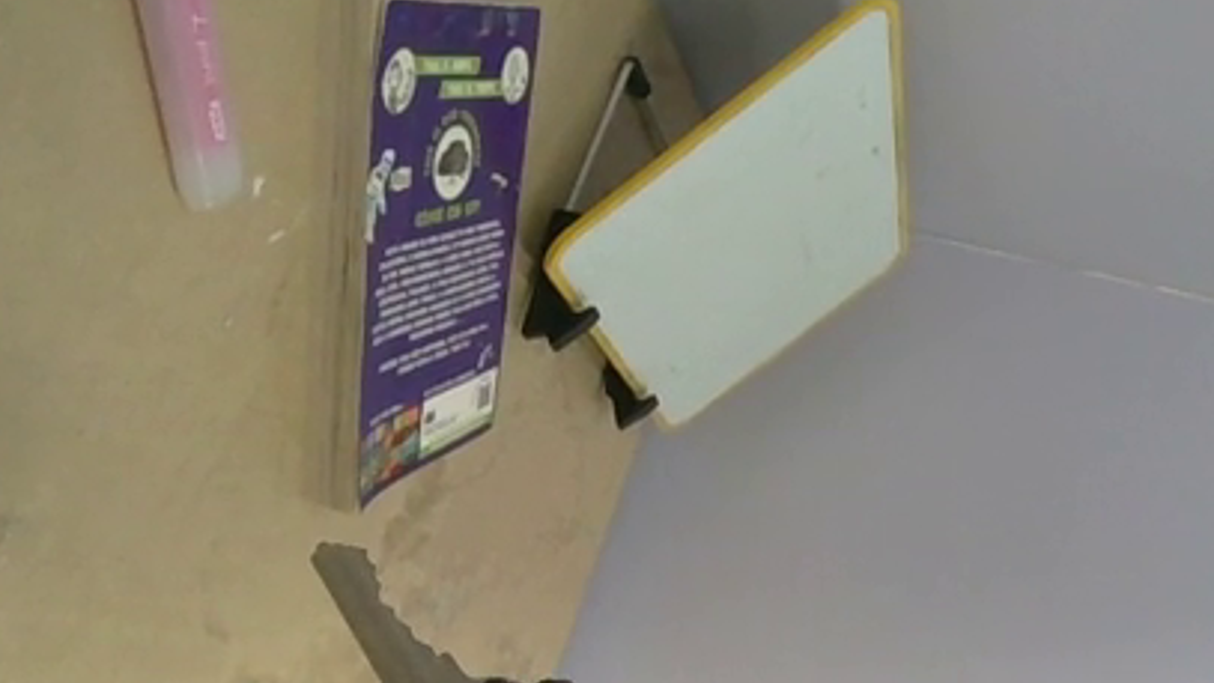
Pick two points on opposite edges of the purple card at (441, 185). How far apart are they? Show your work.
Actual size ≈ 19.3 cm
Endpoints: (410, 471), (462, 3)
Size in pixels = √((462 - 410)² + (471 - 3)²) = 471 px
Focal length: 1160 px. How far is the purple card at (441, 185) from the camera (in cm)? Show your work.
Depth = focal length × actual size / size in pixels = 1160 × 19.3 / 471 = 47.5 cm
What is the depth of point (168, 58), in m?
0.336
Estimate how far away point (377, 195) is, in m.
0.427
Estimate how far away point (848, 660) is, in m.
0.822
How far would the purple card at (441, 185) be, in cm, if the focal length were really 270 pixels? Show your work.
Depth = focal length × actual size / size in pixels = 270 × 19.3 / 471 = 11.1 cm
